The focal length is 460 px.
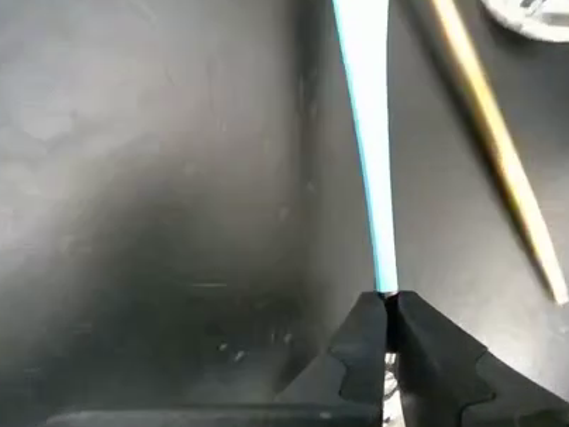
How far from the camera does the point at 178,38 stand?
0.112 m

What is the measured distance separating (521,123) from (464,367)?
109 millimetres

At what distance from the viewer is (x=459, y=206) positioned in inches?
5.35

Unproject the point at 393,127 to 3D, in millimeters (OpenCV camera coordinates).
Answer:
(32, -25, 129)

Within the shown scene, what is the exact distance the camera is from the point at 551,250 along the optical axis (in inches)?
5.80

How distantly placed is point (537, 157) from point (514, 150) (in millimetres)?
12

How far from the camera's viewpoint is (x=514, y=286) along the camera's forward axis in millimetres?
142

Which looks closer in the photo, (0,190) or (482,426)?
(482,426)

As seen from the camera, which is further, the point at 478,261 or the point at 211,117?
the point at 478,261

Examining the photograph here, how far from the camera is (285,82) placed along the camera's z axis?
120 mm

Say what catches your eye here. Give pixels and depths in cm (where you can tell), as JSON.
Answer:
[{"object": "gold utensil", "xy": [488, 121], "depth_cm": 13.7}, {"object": "light-blue-handled utensil", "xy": [362, 128]}]

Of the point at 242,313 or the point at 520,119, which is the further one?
the point at 520,119

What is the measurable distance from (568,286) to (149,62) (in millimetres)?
150

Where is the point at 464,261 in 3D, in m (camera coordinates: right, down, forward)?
(0.056, 0.015, 0.136)

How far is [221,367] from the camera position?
0.367 ft

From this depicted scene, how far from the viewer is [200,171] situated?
112 mm

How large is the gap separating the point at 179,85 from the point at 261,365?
71 millimetres

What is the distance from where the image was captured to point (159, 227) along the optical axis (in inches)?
4.28
